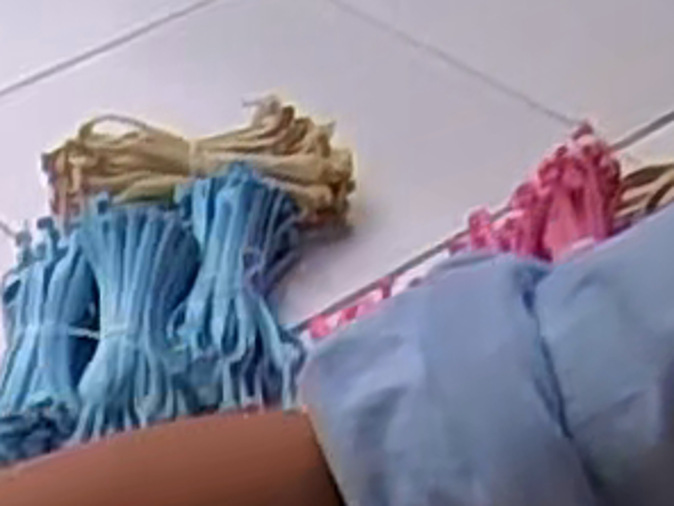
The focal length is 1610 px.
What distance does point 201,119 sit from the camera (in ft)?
4.62

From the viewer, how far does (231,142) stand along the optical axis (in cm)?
112.0

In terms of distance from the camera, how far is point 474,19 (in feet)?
4.88

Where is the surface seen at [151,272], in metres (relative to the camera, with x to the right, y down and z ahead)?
(-0.118, 0.012, 1.020)

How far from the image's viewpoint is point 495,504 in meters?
0.31

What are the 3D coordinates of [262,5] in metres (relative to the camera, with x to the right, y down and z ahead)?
(-0.064, -0.211, 1.387)

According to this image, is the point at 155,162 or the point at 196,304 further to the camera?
the point at 155,162

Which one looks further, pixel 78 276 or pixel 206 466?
pixel 78 276

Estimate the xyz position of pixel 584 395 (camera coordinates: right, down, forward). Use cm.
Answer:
(4.6, 2.7, 30.6)

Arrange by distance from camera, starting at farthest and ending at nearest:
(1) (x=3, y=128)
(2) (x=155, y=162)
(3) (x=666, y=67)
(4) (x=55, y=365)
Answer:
(3) (x=666, y=67) > (1) (x=3, y=128) > (2) (x=155, y=162) > (4) (x=55, y=365)

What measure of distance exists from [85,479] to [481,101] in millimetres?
1250

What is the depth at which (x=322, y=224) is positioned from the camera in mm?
1114

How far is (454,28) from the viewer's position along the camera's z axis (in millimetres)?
1485

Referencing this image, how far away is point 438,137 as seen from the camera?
5.040 ft

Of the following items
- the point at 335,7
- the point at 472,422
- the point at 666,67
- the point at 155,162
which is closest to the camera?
the point at 472,422

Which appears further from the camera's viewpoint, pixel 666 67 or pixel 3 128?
pixel 666 67

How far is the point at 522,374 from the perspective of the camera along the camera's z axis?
31.4cm

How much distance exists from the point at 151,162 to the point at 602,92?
1.955 ft

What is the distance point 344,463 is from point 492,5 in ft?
3.97

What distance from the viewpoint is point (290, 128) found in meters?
1.13

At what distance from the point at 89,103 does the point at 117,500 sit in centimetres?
104.7

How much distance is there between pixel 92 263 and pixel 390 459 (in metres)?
0.73

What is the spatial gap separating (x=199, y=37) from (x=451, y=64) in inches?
10.28
